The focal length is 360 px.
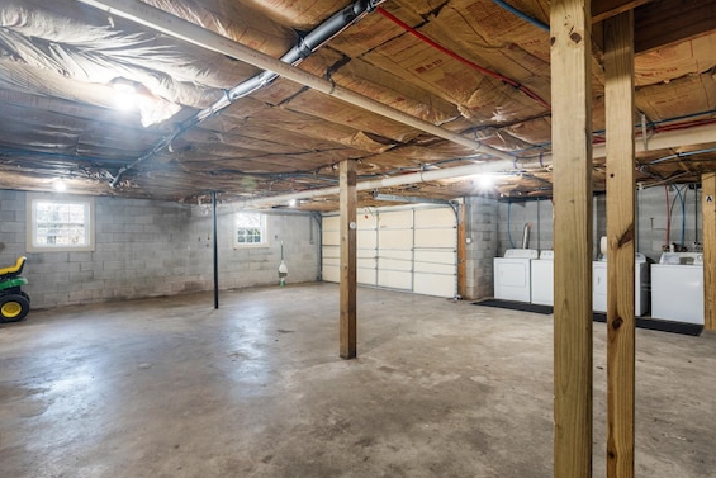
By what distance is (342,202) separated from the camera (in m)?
3.65

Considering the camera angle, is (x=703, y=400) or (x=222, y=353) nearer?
(x=703, y=400)

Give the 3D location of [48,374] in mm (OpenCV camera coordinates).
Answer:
(-2851, 1248, 3192)

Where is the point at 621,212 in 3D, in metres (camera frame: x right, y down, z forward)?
(0.77, -0.08, 1.09)

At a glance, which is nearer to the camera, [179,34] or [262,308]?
[179,34]

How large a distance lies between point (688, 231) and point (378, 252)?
564 centimetres

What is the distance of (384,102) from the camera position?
2058mm

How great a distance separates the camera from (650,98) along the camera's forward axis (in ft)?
7.39

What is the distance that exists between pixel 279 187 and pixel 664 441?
201 inches

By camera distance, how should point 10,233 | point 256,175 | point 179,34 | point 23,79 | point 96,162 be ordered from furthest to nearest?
1. point 10,233
2. point 256,175
3. point 96,162
4. point 23,79
5. point 179,34

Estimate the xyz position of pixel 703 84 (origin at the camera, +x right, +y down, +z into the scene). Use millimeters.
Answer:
(1864, -836, 2043)

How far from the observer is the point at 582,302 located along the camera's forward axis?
94 cm

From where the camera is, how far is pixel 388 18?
1313 mm

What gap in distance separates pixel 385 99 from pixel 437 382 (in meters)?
2.38

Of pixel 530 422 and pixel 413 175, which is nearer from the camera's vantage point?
pixel 530 422

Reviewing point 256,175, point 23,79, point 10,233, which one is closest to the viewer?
point 23,79

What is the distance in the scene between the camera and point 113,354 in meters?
3.73

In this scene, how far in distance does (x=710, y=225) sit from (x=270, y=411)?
19.3ft

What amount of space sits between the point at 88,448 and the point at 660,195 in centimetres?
797

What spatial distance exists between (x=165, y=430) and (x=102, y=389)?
1040mm

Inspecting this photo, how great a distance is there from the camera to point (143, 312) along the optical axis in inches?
229

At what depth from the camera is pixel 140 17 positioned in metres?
1.08

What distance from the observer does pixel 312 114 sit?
233cm
